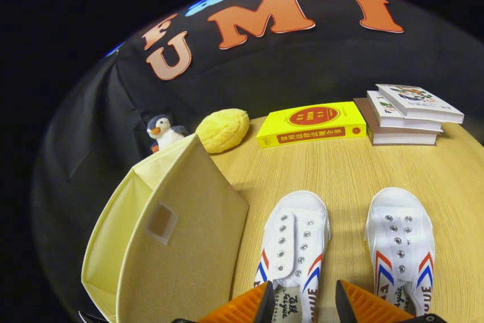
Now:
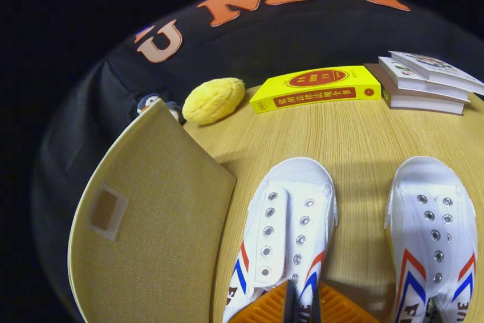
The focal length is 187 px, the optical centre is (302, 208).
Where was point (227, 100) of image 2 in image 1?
[235, 132]
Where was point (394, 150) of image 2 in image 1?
[373, 182]
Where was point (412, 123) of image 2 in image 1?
[390, 158]
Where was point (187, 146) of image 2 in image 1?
[217, 177]
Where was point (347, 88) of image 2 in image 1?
[338, 127]
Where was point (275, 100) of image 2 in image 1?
[278, 136]
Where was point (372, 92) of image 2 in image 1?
[359, 130]
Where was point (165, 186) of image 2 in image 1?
[203, 207]
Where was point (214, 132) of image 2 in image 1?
[223, 161]
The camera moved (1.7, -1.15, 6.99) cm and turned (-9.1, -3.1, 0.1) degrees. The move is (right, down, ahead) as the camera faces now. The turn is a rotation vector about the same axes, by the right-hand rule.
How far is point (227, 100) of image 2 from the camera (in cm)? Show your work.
Match in image 1: (235, 132)
Lens distortion: too large to triangulate
Depth ≈ 33.7 cm
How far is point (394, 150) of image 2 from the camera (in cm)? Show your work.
Match in image 1: (373, 182)
Lens distortion: too large to triangulate
Depth ≈ 21.4 cm
